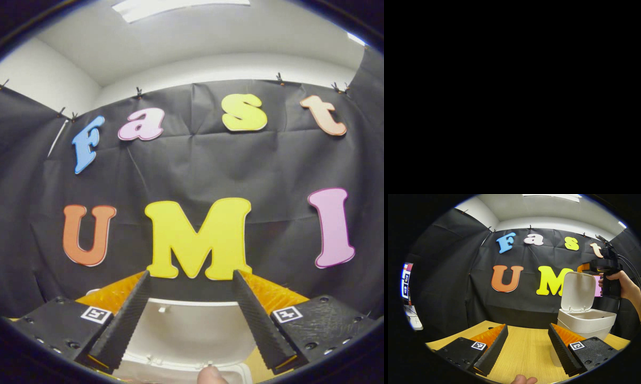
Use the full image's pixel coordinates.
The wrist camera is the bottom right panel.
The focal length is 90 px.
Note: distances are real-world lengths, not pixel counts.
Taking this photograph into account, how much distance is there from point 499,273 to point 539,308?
532mm

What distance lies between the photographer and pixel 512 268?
32.27 inches

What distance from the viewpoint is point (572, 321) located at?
0.596 ft

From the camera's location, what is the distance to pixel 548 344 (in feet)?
1.235

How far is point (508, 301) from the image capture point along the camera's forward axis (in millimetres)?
738

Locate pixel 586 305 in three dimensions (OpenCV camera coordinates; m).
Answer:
(0.349, 0.090, 0.294)

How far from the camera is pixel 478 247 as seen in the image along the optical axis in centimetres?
81.1

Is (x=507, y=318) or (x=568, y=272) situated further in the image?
(x=507, y=318)

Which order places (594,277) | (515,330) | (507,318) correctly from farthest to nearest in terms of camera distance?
(507,318) → (515,330) → (594,277)

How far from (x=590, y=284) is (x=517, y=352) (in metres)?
0.542

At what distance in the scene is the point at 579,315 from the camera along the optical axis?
0.287m

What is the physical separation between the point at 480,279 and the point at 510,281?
0.300 m

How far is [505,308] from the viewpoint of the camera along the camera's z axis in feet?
2.367

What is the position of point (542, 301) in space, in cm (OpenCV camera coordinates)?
(25.4, 13.4, 71.3)

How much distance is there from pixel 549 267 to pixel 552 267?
0.037 meters

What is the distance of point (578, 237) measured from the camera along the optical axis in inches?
27.26

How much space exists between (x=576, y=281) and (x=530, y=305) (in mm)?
476

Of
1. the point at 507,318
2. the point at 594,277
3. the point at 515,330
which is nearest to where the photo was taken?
the point at 594,277

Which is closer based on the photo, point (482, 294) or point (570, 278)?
point (570, 278)

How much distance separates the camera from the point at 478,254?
0.827m

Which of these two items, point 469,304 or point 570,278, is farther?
point 469,304

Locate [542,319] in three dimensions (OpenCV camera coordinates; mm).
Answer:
(233, 300, 652)

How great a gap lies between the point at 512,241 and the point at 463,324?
116.5 cm
